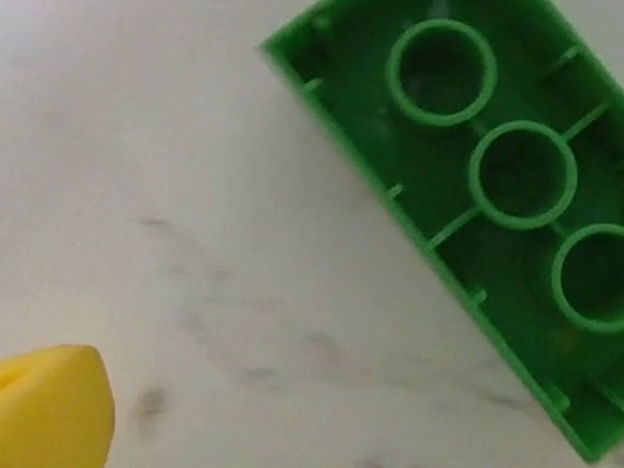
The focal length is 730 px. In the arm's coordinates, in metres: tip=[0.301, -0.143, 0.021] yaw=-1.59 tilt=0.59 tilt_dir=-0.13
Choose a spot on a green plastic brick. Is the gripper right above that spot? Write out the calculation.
Green plastic brick: pixel (554, 211)
Going straight down, the gripper lands at: (402, 367)
Offset right in the picture ≈ 0.020 m
Offset up in the picture ≈ 0.023 m
Picture right, in the arm's axes = (cos(yaw), sin(yaw)) = (cos(-1.59), sin(-1.59)) = (-0.019, -1.000)
Picture up, in the arm's axes = (-sin(yaw), cos(yaw)) = (1.000, -0.019)
Move = offset right × picture right + offset up × picture up = 0.020 × (-0.019, -1.000) + 0.023 × (1.000, -0.019) = (0.023, -0.020) m
New position = tip + move = (0.301, -0.143) + (0.023, -0.020) = (0.324, -0.163) m
Distance to move = √(0.023² + (-0.020)²) = 0.030 m
Lined up (within 0.02 m)? 0.030 ≥ 0.02, so no
